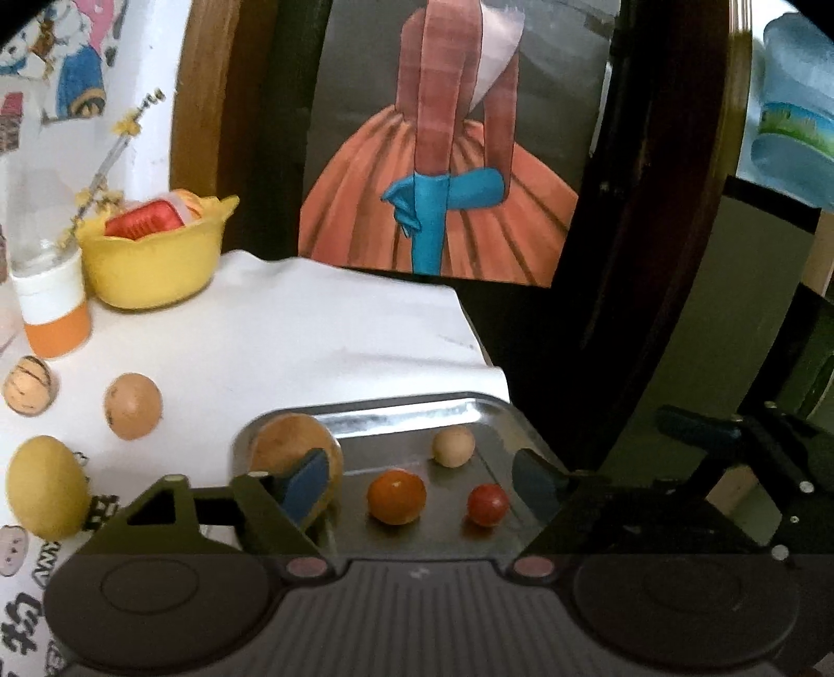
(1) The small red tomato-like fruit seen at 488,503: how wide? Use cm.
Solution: About 2.4 centimetres.
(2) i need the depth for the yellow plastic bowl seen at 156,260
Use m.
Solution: About 0.306 metres.
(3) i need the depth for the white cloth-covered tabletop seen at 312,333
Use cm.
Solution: About 37.8 centimetres.
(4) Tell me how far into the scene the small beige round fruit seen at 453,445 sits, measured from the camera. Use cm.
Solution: About 24.1 centimetres.
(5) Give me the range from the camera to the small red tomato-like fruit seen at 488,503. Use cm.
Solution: About 20.3 centimetres.
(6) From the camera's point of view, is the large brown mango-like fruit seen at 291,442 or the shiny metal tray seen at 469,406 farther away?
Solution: The shiny metal tray.
